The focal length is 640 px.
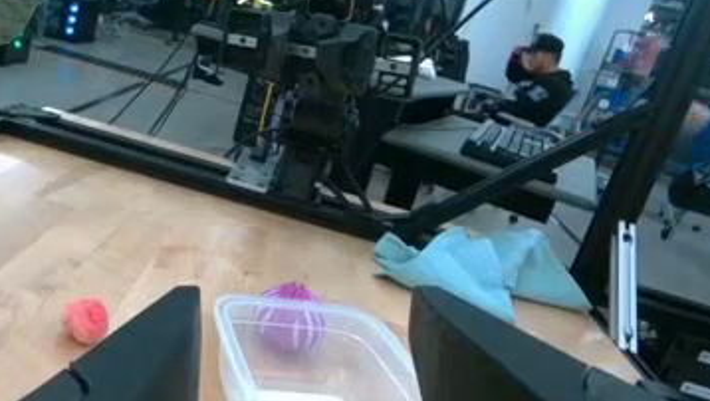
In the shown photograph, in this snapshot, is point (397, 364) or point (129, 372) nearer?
point (129, 372)

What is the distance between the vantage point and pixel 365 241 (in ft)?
2.442

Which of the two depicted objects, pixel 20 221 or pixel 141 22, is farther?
pixel 141 22

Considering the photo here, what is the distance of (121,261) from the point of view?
1.673ft

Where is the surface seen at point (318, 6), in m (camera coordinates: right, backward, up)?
(-0.037, -0.608, 0.182)

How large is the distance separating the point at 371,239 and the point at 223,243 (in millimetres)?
205

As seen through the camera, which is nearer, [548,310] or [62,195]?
[62,195]

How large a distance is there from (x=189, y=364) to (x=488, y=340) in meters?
0.041

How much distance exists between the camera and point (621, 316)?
704 millimetres

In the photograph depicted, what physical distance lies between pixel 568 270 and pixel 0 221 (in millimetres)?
615

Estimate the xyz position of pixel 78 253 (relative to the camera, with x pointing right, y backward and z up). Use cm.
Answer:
(-22.8, -50.0, -4.3)

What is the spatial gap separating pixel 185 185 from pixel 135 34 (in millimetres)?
4154

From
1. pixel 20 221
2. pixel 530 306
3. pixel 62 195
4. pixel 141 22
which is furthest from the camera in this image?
pixel 141 22

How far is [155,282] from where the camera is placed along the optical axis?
0.495m

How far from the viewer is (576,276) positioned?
2.558 feet

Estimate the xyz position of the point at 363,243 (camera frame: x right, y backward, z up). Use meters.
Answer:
(0.007, -0.737, -0.048)

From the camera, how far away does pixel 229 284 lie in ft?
1.750

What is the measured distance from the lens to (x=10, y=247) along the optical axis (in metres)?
0.470

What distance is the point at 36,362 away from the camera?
0.356 m

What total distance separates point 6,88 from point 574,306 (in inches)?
140.78

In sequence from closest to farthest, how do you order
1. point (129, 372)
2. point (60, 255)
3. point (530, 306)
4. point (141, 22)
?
point (129, 372) < point (60, 255) < point (530, 306) < point (141, 22)

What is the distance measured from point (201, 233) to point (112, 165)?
18.6cm

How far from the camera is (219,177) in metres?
0.750
